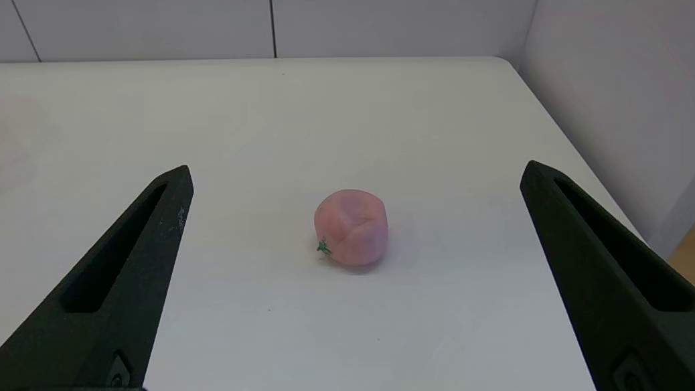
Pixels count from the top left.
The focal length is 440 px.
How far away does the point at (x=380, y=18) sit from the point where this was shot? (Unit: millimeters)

694 mm.

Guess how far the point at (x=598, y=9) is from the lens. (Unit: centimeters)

Roughly 57.8 cm.

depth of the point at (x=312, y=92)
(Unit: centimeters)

63.7 cm, roughly.

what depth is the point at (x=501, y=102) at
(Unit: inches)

I'd estimate 25.8 in.

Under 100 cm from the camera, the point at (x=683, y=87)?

Yes

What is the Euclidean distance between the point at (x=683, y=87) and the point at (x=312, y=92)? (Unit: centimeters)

Best guess: 42.3 cm.

